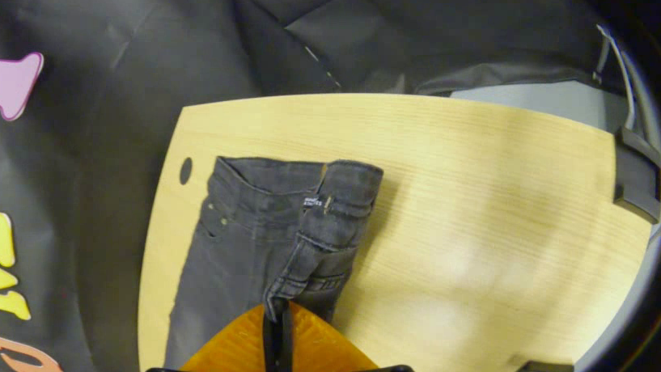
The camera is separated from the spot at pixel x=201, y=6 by 446 mm.
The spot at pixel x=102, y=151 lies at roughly 395 mm from the camera.
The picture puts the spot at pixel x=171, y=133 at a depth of 533 mm.
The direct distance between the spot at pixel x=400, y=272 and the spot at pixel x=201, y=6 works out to 747 mm.
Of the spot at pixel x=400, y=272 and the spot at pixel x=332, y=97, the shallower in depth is the spot at pixel x=400, y=272.
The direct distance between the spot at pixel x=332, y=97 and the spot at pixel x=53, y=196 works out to 583 mm.
